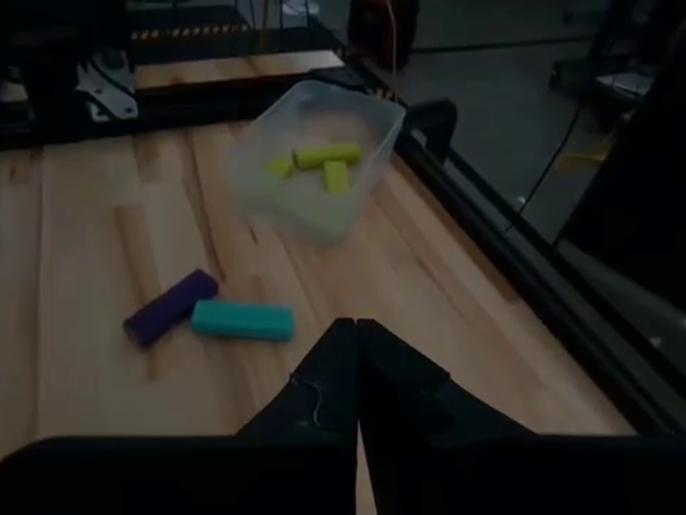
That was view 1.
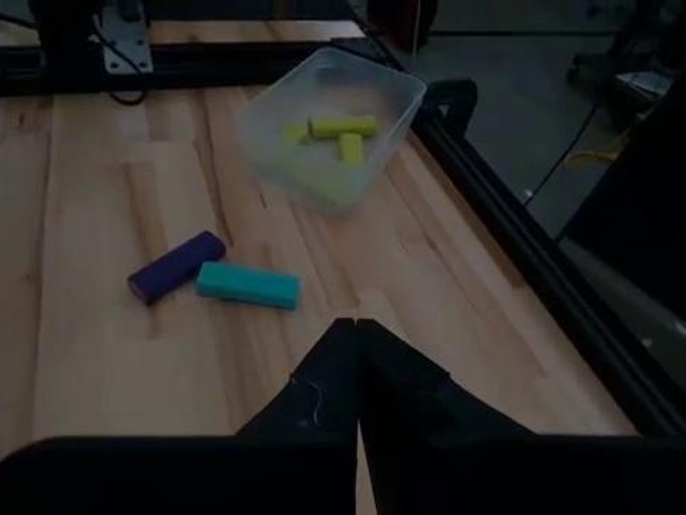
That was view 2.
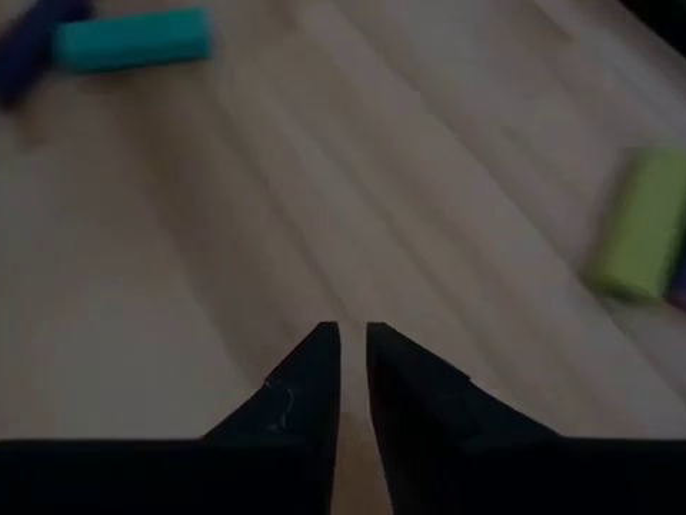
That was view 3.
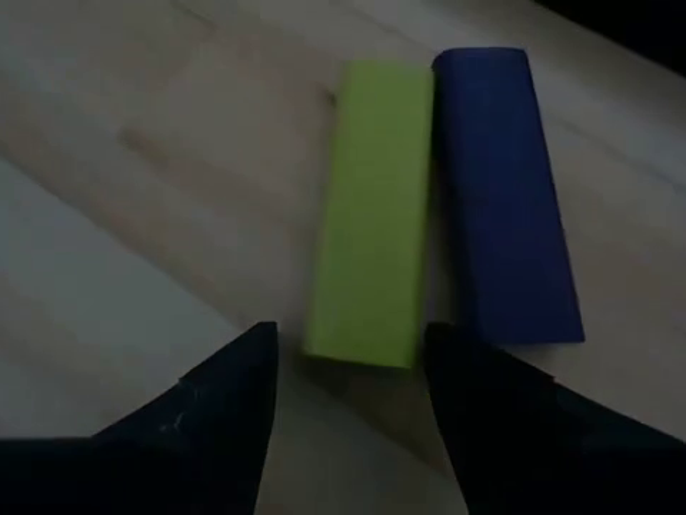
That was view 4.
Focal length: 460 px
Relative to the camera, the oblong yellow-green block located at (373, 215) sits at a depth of 4.2in.
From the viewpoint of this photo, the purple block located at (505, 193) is 4.3in away.
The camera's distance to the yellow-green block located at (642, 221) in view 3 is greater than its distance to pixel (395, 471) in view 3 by 4.7in.
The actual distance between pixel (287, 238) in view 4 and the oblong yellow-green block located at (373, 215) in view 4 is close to 1.0in.
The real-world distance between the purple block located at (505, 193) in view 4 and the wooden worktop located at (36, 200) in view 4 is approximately 4.7in.
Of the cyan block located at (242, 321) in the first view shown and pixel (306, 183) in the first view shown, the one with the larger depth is pixel (306, 183) in the first view shown.
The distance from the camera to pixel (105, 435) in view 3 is 7.0in.
